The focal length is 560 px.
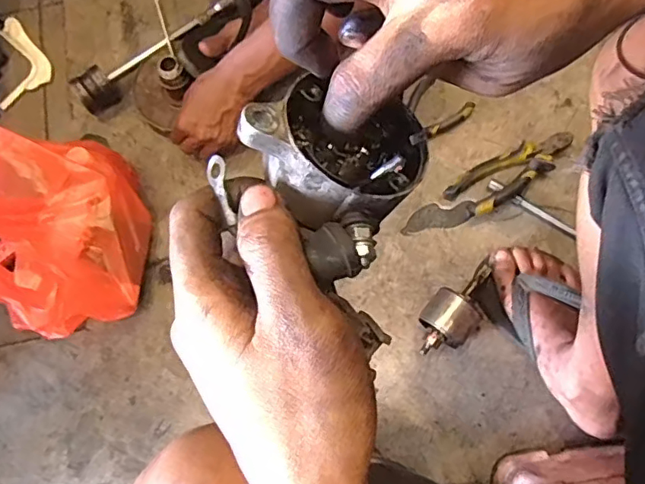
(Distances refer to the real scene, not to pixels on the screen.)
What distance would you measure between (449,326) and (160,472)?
1.404 ft

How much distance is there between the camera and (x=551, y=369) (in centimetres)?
61.0

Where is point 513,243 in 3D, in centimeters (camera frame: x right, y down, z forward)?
(25.1, 0.2, 72.7)

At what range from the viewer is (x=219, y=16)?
0.816 metres

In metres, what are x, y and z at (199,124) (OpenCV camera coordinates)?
(-0.153, -0.146, 0.697)

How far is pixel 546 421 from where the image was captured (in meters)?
0.661

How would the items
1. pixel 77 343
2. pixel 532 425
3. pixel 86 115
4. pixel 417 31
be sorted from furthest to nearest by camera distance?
pixel 86 115, pixel 77 343, pixel 532 425, pixel 417 31

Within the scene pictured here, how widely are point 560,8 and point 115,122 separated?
0.756m

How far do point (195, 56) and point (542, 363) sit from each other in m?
0.583

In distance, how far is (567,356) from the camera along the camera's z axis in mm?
573

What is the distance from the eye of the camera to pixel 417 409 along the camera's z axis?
682 millimetres

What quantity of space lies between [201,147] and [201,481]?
1.735 ft

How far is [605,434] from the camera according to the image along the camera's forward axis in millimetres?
610

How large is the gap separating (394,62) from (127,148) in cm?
70.4

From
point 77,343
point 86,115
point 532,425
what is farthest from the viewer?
point 86,115

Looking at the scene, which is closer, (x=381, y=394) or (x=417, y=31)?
(x=417, y=31)

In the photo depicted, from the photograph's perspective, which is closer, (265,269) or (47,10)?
(265,269)

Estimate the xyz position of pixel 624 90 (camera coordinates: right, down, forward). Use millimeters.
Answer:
(170, -85, 310)

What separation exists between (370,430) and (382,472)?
6.47 inches

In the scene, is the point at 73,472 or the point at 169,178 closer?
the point at 73,472

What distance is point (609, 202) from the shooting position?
35.1 cm

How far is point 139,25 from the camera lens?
870 millimetres

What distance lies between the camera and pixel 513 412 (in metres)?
0.671
